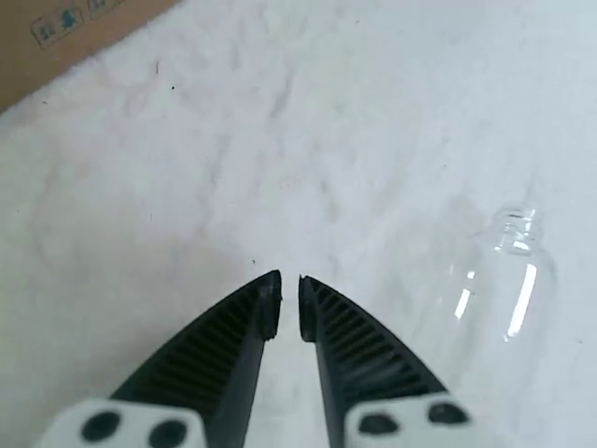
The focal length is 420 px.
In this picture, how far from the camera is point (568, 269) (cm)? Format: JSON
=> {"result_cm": 23.0}
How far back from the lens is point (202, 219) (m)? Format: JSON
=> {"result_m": 0.176}
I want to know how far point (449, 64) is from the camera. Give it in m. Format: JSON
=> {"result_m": 0.246}
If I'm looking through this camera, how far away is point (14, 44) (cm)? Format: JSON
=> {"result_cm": 15.4}
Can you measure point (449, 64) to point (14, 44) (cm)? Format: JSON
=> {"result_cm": 21.3}
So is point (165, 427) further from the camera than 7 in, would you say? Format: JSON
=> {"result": false}
